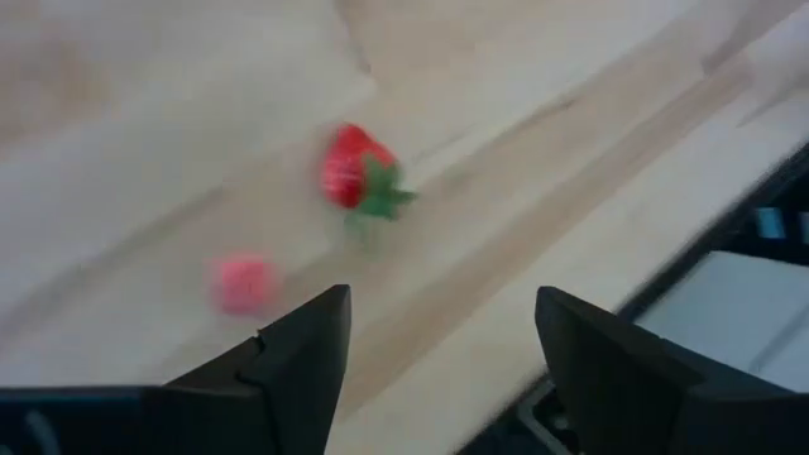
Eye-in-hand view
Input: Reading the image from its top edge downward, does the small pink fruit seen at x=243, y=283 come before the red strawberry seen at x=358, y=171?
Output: no
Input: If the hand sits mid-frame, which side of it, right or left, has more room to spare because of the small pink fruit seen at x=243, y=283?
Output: right
